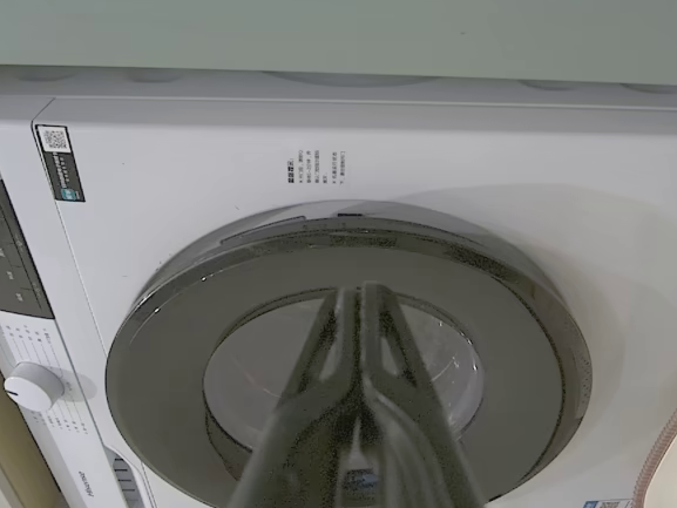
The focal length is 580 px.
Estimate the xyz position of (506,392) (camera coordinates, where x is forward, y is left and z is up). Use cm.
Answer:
(59.1, -17.1, -14.1)

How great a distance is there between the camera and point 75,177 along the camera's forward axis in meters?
0.468

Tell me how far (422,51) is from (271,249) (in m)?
0.193

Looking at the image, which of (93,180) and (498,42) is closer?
(498,42)

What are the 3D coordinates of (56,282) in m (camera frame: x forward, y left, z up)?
(0.541, 0.261, -0.026)

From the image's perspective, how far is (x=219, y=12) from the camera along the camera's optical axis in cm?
37.9

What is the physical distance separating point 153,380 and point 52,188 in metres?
0.214

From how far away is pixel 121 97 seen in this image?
0.449 metres

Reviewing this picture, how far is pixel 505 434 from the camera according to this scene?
0.632m

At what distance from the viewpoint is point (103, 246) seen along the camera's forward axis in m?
0.510

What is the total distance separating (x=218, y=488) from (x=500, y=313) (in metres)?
0.394

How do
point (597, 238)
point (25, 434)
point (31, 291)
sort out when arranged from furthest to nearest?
point (25, 434) > point (31, 291) > point (597, 238)

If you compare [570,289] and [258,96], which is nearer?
[258,96]

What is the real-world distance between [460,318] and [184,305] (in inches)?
9.64

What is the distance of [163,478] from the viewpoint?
66.6cm

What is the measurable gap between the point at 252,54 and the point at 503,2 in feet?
0.584

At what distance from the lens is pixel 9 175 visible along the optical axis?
473 millimetres

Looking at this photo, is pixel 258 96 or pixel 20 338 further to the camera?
pixel 20 338

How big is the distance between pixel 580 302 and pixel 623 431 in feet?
0.755

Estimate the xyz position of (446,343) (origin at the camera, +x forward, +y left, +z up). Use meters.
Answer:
(0.569, -0.106, -0.088)

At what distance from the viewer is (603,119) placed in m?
0.442

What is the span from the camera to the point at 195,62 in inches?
15.73

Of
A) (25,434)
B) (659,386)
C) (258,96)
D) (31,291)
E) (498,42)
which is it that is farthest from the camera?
(25,434)
